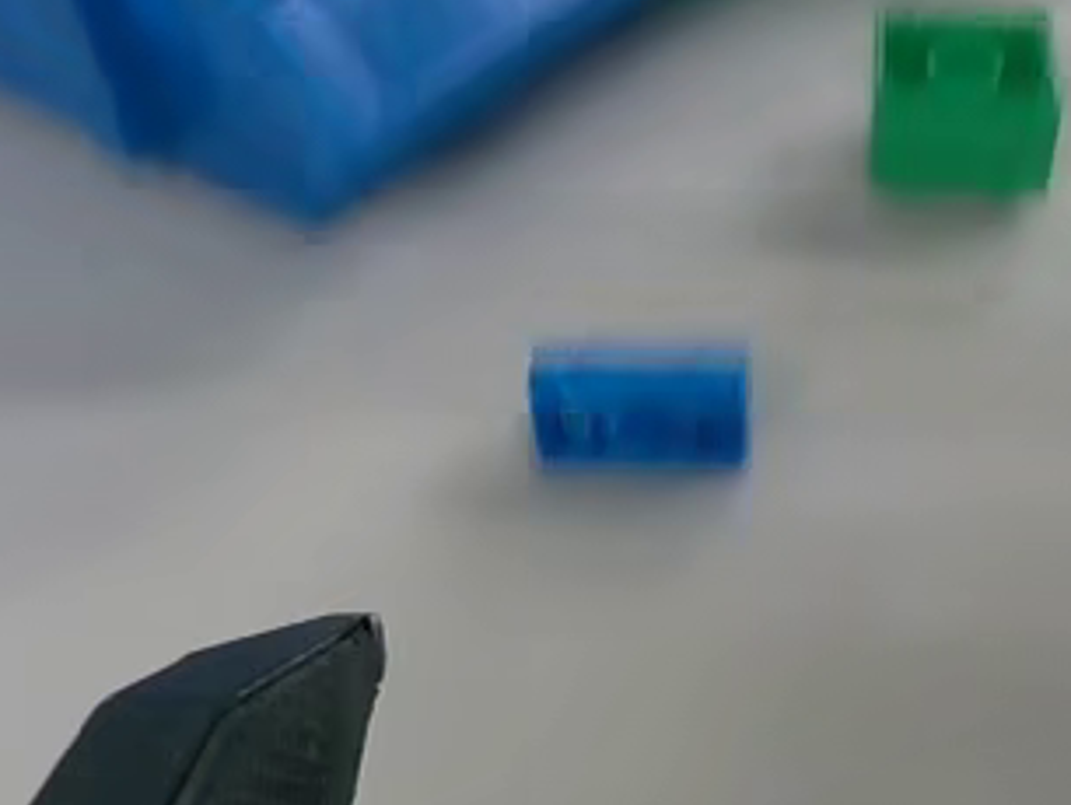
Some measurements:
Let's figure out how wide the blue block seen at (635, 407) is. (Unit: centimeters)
1.8 centimeters
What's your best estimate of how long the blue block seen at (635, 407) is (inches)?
1.3 inches
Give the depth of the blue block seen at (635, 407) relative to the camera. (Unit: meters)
0.201 meters
